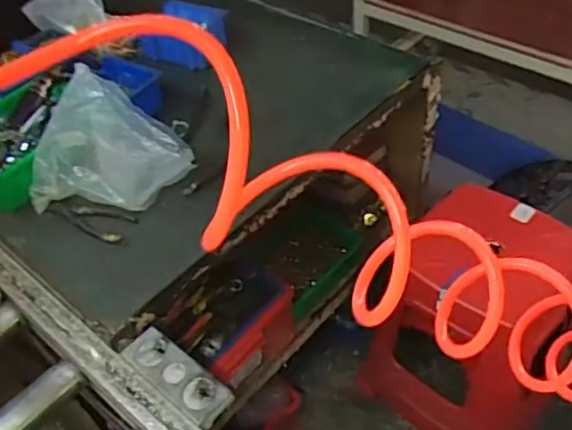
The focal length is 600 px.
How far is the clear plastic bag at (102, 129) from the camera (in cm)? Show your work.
Opposite edges: (34, 153), (194, 154)
Real size ≈ 23.8 cm
Apparent size = √((194 - 34)² + (154 - 153)²) = 160 px
Depth = focal length · real size / apparent size = 600 · 23.8 / 160 = 89.2 cm
